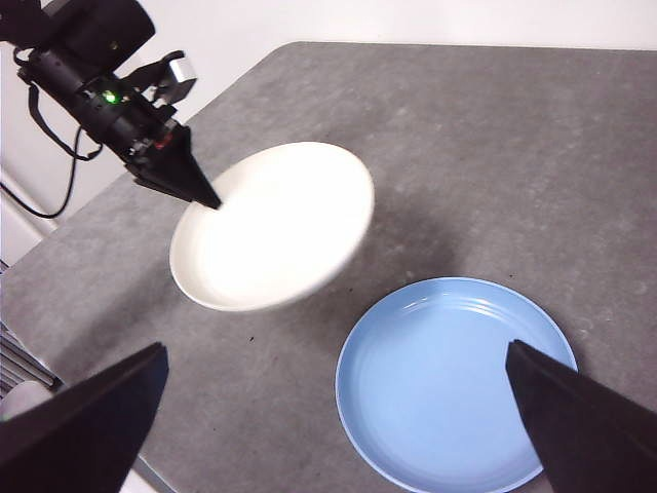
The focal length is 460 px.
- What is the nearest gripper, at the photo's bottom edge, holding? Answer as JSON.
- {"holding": null}
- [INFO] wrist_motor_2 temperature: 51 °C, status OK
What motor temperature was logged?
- The logged temperature of wrist_motor_2 was 51 °C.
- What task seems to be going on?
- Robot arms seem to be picking up or moving plates on a table.
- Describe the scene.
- A grey tabletop is seen from a gripper's camera, with two dark fingers at the lower edges. A black robot arm reaches in from the upper left to the rim of a pale dish, and another round dish lies between the near fingers. The wall behind the table is white.
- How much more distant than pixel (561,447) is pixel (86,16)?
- 255 millimeters.
